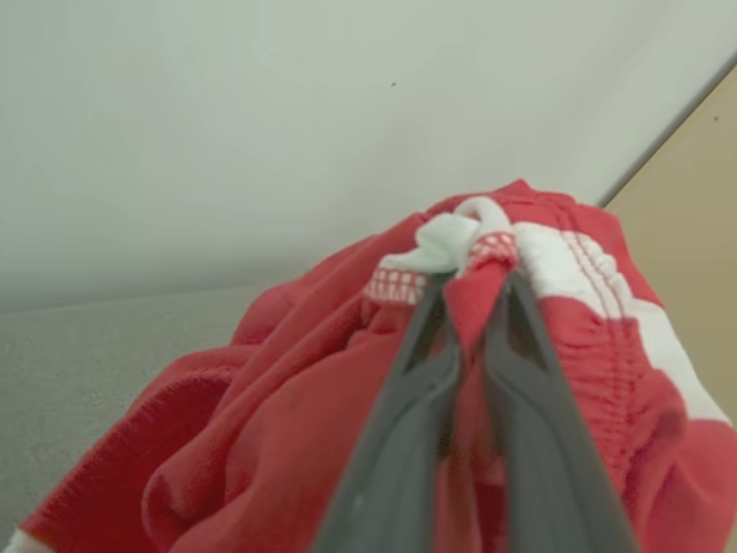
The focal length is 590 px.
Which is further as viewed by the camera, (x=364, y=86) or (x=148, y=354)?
(x=364, y=86)

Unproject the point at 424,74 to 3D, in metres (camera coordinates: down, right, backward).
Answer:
(-0.246, 0.069, -0.696)

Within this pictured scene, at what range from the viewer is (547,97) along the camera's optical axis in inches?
31.69

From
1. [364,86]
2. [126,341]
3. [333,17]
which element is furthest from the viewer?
[364,86]

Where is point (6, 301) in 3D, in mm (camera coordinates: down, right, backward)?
(22, -332, -592)

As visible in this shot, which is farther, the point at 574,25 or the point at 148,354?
the point at 574,25

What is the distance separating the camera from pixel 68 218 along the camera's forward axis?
0.574 metres

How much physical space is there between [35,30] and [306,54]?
234 mm

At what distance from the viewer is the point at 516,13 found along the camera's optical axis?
0.690 metres

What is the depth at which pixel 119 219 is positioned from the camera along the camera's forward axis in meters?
0.609

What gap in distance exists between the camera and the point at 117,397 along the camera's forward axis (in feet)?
1.490

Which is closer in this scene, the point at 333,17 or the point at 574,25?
the point at 333,17

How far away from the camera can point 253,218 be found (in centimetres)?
71.3

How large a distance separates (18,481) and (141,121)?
1.018ft

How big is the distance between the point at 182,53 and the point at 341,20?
15.8 cm

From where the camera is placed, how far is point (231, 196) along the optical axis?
67.1cm

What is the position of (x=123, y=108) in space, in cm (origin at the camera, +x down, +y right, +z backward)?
(-14.6, -20.7, -53.2)

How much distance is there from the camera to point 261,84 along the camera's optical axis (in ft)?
1.938

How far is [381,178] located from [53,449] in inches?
19.99

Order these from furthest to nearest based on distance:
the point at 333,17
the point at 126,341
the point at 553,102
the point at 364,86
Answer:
the point at 553,102 → the point at 364,86 → the point at 333,17 → the point at 126,341

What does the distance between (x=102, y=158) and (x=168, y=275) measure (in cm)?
17.9

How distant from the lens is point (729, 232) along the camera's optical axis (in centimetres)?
84.6

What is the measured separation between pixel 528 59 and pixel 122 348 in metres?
0.604
